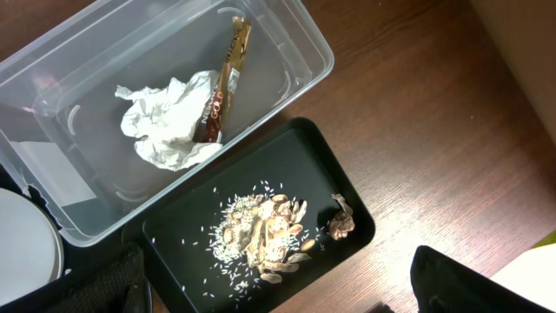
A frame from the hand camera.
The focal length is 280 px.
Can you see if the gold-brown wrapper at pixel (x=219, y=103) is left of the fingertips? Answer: Yes.
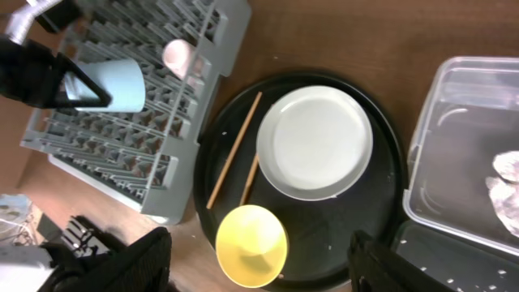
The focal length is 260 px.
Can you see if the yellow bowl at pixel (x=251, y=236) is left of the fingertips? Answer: Yes.
